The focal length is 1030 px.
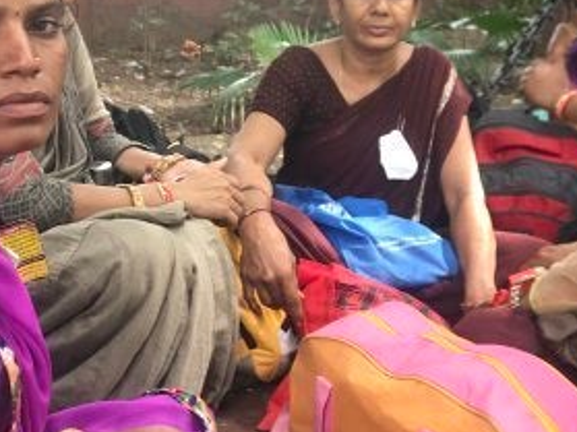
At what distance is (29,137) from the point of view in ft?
4.30

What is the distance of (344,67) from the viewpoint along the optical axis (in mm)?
3209

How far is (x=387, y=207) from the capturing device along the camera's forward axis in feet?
10.5

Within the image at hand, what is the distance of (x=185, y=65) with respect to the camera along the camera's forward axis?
7.28m

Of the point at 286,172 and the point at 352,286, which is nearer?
the point at 352,286

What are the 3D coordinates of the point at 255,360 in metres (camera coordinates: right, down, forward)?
(-0.09, 0.40, 2.91)

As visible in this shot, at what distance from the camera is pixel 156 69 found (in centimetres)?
718

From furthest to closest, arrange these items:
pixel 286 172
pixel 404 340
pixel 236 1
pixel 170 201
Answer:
pixel 236 1 > pixel 286 172 > pixel 170 201 > pixel 404 340

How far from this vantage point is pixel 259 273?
2798 millimetres

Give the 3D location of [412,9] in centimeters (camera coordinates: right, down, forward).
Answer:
(39, -65, 318)

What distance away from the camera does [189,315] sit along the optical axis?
8.61 feet

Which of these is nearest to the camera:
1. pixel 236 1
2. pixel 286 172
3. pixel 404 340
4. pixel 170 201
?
pixel 404 340

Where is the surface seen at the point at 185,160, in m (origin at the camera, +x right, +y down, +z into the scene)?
(-0.30, -0.16, 3.05)

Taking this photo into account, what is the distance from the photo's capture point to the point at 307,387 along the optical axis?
231 centimetres

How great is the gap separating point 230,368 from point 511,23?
4.78m

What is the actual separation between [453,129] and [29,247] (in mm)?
1420

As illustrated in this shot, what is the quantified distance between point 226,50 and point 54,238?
494cm

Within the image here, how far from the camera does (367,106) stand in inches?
124

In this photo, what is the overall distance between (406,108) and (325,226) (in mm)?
463

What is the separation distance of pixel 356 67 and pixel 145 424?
1.80 meters

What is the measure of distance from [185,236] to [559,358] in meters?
0.98
